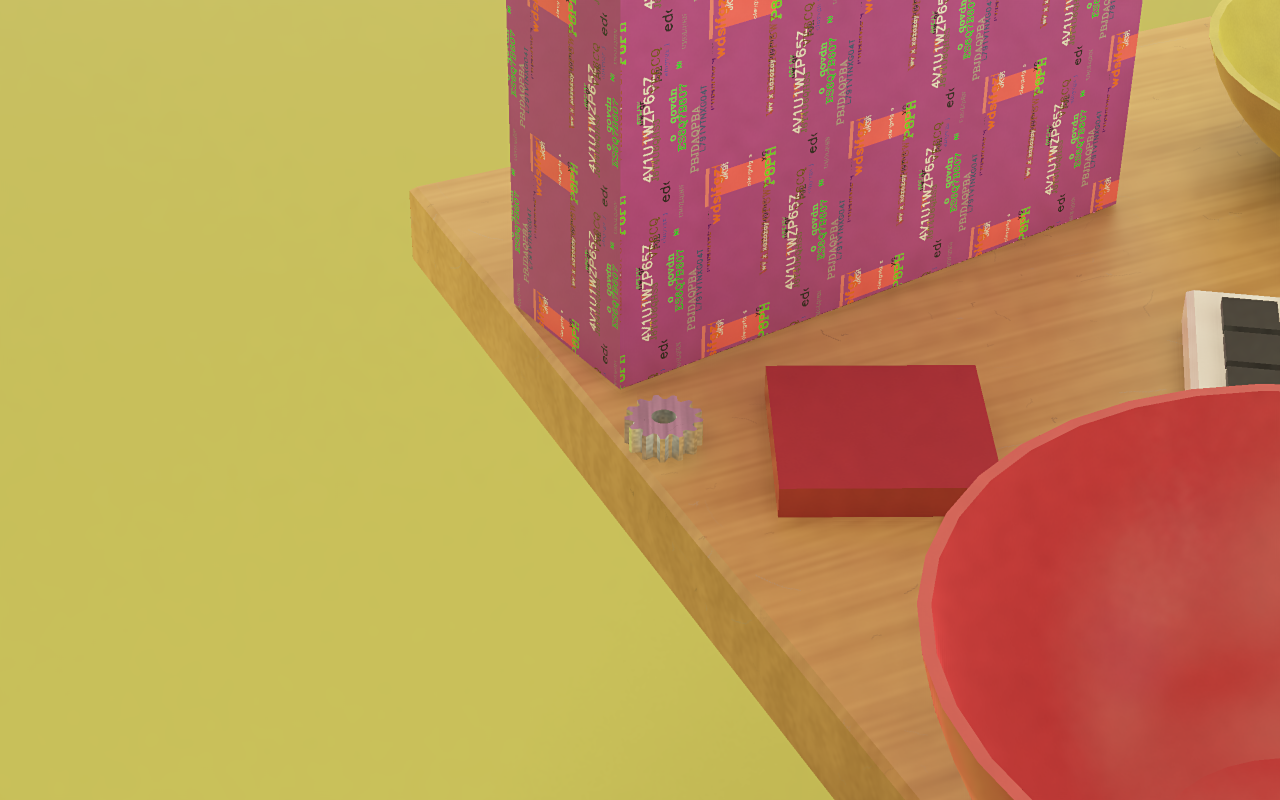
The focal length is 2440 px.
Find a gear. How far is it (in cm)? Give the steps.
Location: (663, 428)
Edges: (624, 429), (702, 429)
Span in pixels = 702 − 624 = 78 px
Actual span ≈ 2.2 cm
Distance from the camera = focal length × actual span ÷ span in pixels = 2440 × 2.2 ÷ 78 = 68.8 cm
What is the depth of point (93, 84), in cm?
248.0
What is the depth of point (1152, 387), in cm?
70.6
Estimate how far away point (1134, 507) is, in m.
0.576
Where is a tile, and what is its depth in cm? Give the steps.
Location: (875, 438)
Edges: (770, 441), (993, 440)
Span in pixels = √((993 − 770)² + (441 − 440)²) = 223 px
Actual span ≈ 6.1 cm
Distance from the camera = focal length × actual span ÷ span in pixels = 2440 × 6.1 ÷ 223 = 66.7 cm
